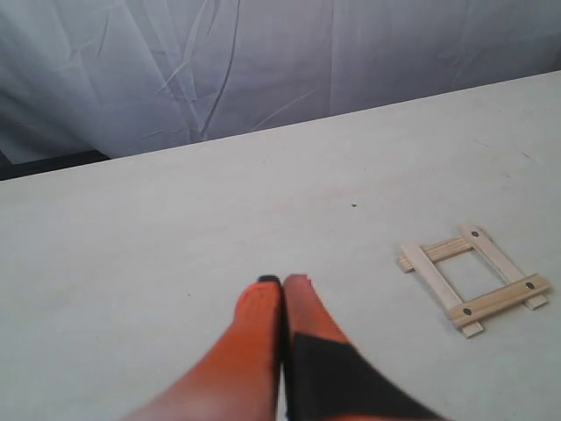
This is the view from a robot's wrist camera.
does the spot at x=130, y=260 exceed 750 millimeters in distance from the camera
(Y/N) N
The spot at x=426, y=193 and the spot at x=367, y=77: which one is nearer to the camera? The spot at x=426, y=193
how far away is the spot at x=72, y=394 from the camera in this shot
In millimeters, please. ~374 millimeters
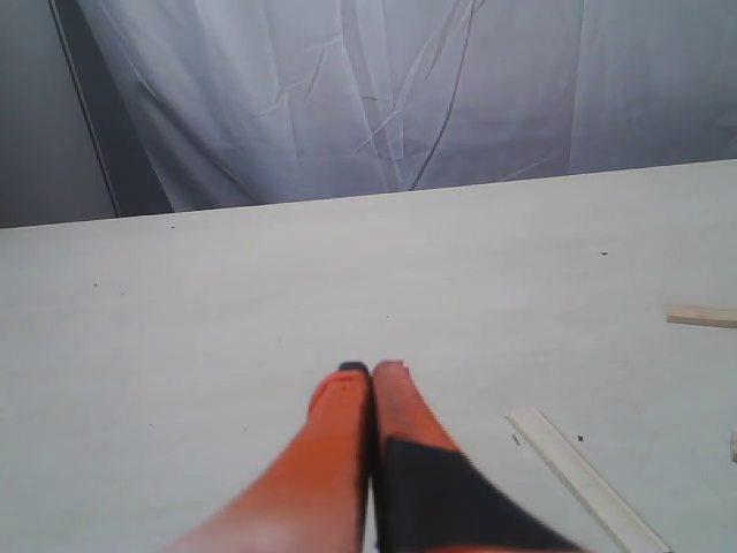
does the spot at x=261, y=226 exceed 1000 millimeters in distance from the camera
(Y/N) N
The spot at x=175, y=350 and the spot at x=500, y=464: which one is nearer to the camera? The spot at x=500, y=464
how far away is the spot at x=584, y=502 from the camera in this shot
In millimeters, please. ~314 millimeters
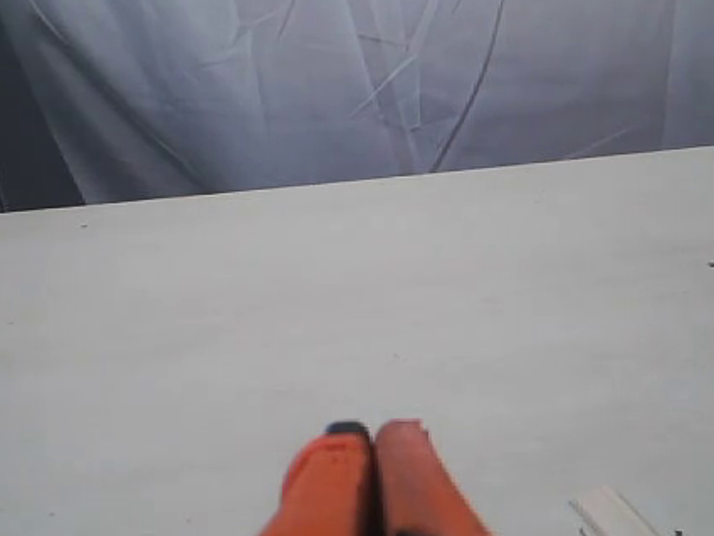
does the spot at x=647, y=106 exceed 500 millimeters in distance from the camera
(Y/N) Y
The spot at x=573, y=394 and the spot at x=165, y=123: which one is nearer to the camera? The spot at x=573, y=394
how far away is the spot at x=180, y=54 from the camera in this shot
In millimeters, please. ~816 millimeters
